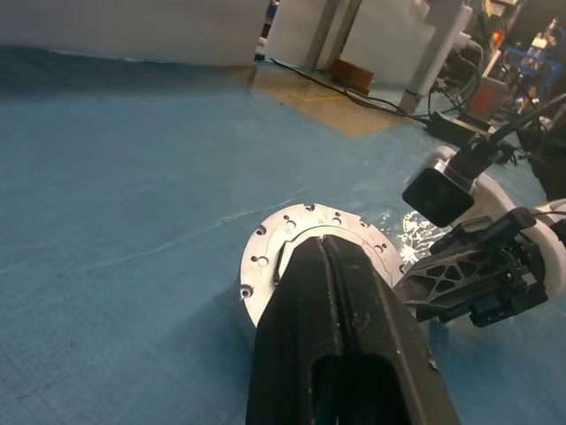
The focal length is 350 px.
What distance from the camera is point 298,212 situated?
187 millimetres

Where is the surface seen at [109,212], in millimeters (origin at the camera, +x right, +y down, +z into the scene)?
(-124, -2, 241)

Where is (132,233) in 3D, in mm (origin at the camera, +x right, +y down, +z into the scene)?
(-102, 12, 230)

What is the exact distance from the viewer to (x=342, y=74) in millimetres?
1055

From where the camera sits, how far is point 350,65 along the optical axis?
1.026 metres

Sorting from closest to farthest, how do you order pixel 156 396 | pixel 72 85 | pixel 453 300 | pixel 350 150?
pixel 156 396 < pixel 453 300 < pixel 72 85 < pixel 350 150

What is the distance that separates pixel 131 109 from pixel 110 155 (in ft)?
0.447

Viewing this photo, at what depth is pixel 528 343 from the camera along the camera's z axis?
25.3cm

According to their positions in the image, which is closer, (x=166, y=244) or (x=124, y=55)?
(x=166, y=244)

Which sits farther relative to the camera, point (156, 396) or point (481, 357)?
point (481, 357)

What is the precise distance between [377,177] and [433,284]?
0.301 meters

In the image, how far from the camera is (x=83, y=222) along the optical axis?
22.5 cm

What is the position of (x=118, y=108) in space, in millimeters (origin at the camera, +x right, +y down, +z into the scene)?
(-198, -127, 409)

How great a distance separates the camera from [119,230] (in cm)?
22.9

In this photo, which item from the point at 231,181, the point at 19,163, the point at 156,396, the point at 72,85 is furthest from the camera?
the point at 72,85

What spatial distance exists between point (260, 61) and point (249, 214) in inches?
34.62

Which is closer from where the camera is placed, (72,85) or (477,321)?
(477,321)

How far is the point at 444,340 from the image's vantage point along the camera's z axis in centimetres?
22.7

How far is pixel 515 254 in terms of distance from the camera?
197 millimetres

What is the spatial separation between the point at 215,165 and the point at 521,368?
0.302 meters

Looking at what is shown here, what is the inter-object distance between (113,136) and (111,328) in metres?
0.237

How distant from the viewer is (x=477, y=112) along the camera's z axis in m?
0.863

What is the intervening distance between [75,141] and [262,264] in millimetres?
254
